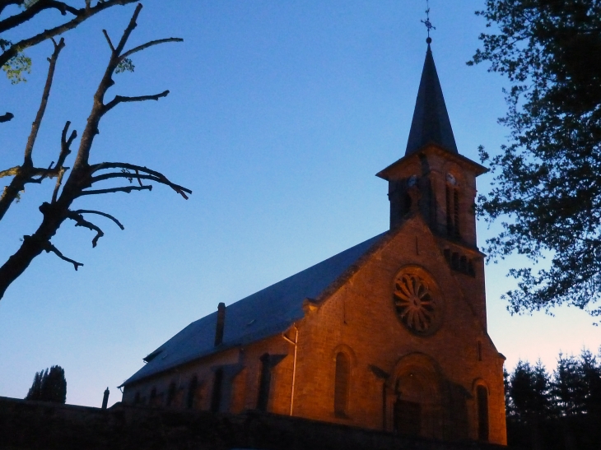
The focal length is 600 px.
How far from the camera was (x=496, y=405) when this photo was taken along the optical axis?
2900cm

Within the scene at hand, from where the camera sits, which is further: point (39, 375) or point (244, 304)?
point (39, 375)

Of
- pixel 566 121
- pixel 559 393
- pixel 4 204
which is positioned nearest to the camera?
pixel 4 204

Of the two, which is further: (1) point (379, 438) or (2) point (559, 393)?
(2) point (559, 393)

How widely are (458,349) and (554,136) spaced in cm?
1476

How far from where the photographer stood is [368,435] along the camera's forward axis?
21.3m

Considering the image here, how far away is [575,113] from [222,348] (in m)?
20.1

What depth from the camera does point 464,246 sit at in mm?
36531

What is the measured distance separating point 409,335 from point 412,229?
5184 mm

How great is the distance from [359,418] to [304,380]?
2.92 m

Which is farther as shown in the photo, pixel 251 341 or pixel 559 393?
pixel 559 393

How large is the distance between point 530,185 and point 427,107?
89.2 feet

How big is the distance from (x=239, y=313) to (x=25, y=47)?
1145 inches

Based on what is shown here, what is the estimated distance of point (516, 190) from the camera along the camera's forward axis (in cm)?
1806

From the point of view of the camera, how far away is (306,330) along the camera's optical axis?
77.7ft

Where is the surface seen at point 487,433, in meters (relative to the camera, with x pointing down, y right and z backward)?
(9.66, 8.66, -27.80)

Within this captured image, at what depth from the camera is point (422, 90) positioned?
150 feet

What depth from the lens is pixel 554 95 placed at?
51.2ft

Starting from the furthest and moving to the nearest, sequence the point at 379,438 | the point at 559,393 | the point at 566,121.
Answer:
the point at 559,393 → the point at 379,438 → the point at 566,121

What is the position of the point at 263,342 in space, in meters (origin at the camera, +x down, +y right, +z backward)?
(5.23, -1.66, -26.70)

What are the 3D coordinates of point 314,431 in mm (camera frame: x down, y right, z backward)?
(6994, 460, -20359)

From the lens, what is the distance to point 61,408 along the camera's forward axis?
16859mm

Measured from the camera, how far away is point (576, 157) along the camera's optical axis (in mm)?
16531
